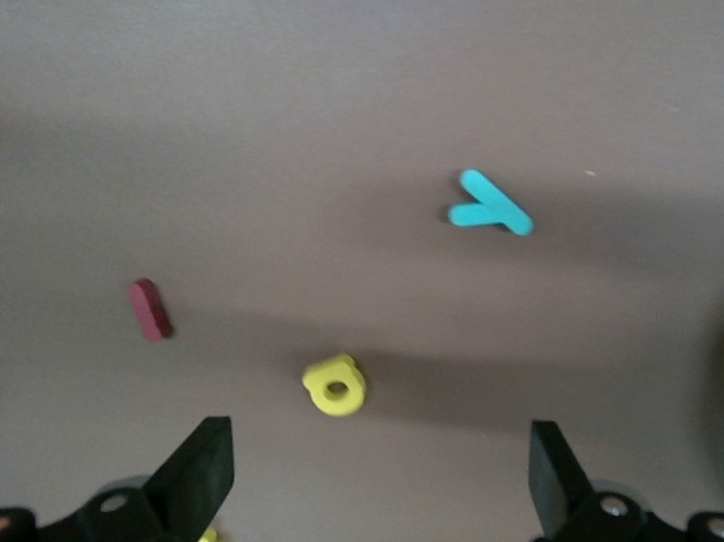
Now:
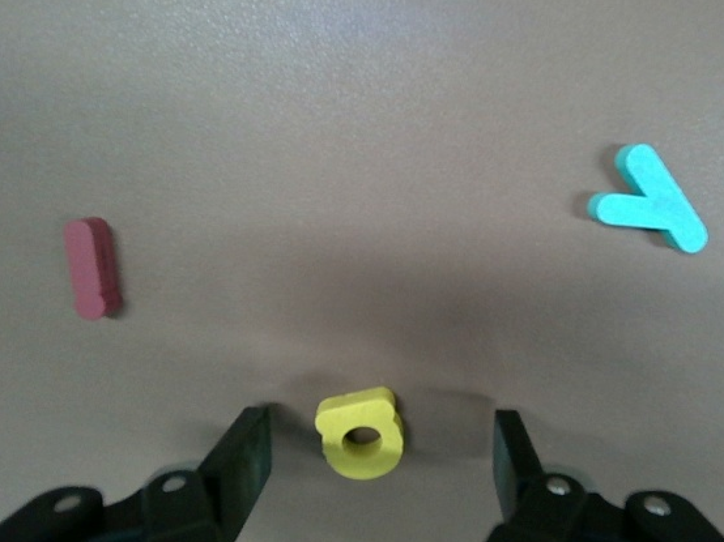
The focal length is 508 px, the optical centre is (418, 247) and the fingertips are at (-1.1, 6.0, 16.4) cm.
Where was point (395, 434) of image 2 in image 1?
[356, 383]
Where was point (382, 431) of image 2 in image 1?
[347, 383]
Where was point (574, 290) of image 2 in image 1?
[451, 272]
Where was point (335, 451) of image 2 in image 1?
[320, 400]
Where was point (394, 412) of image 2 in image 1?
[353, 369]
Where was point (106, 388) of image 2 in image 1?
[173, 382]
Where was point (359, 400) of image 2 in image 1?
[329, 365]
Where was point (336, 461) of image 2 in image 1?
[323, 406]
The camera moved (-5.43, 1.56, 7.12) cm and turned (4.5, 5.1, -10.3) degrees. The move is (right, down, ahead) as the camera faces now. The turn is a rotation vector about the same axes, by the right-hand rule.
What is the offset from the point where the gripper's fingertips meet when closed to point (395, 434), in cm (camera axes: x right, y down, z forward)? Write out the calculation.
Same point in image 1: (356, 383)
Lens distortion: small
With the camera's turn undone = (356, 383) rotated by (-4.5, -5.1, 10.3) degrees = (279, 411)
Parallax in x = 279 - 395 = -116 px
Pixels from centre = 279 - 418 = -139 px
Depth = (focal length * move right - pixels from centre * move ahead) / parallax = (508 * (-5.43) - (-139) * 7.12) / (-116) = (-2758.44 - (-989.68)) / (-116) = -1768.76 / (-116) = 15.2 cm
Right of the camera = (x - centre x) * depth / focal length = (395 - 418) * 15.2 / 508 = -0.7 cm
Down from the camera = (y - centre y) * depth / focal length = (434 - 247) * 15.2 / 508 = 5.6 cm
Offset = (right, down, depth) - fingertips = (-0.7, 5.6, 15.2) - (-1.1, 6.0, 16.4) = (0.4, -0.4, -1.2) cm
Would closing now pinch that exact spot? yes
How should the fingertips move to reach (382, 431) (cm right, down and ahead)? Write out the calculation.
Same point in image 1: (347, 383)
Lens distortion: small
With the camera's turn undone = (347, 383) rotated by (-4.5, -5.1, 10.3) degrees = (270, 410)
Parallax in x = 270 - 382 = -112 px
Pixels from centre = 270 - 418 = -148 px
Depth = (focal length * move right - pixels from centre * move ahead) / parallax = (508 * (-5.43) - (-148) * 7.12) / (-112) = (-2758.44 - (-1053.76)) / (-112) = -1704.68 / (-112) = 15.2 cm
Right of the camera = (x - centre x) * depth / focal length = (382 - 418) * 15.2 / 508 = -1.1 cm
Down from the camera = (y - centre y) * depth / focal length = (431 - 247) * 15.2 / 508 = 5.5 cm
Offset = (right, down, depth) - fingertips = (-1.1, 5.5, 15.2) - (-1.1, 6.0, 16.4) = (0.0, -0.5, -1.2) cm
Would closing now pinch that exact spot? yes
